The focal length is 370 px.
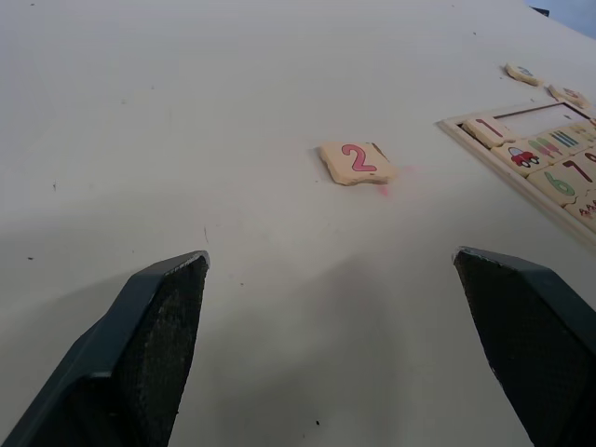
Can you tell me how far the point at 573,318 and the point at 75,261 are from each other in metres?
0.125

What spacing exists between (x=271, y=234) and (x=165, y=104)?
0.087 metres

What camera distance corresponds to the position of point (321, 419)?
0.101 m

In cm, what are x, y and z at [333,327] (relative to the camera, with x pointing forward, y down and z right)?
(12.0, 3.4, 1.2)

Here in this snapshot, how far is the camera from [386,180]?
0.183 m

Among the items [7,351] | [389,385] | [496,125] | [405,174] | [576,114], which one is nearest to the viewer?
[7,351]

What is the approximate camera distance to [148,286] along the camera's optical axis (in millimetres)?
71

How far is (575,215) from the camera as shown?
207mm

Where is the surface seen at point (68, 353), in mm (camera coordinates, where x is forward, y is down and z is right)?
(58, 21, -37)

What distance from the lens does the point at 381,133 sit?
21.2 centimetres

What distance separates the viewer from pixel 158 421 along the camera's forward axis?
2.64 inches

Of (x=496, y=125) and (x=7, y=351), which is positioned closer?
(x=7, y=351)

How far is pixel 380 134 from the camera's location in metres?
0.212

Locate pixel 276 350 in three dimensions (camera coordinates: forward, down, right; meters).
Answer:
(0.109, 0.038, -0.007)

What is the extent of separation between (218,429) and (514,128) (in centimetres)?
28.9

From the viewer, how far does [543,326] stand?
0.067 metres

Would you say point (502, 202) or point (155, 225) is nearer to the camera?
point (155, 225)

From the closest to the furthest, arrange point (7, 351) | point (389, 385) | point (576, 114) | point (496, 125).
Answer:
point (7, 351) < point (389, 385) < point (496, 125) < point (576, 114)

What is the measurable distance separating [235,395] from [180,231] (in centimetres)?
5.8

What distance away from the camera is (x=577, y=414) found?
0.201 feet

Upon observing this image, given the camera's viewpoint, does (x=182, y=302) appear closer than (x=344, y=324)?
Yes

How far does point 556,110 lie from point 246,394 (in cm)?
37.0
